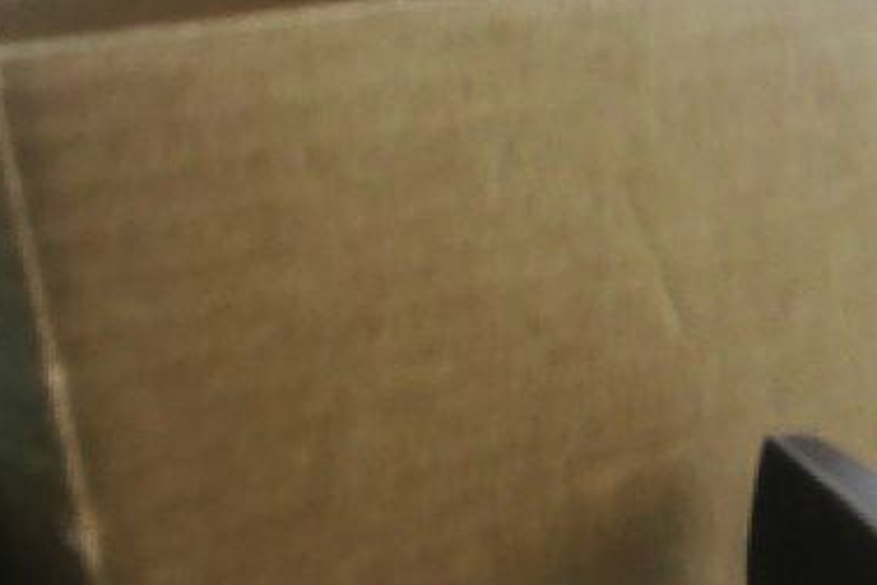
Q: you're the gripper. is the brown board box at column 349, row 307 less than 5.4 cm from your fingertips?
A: Yep
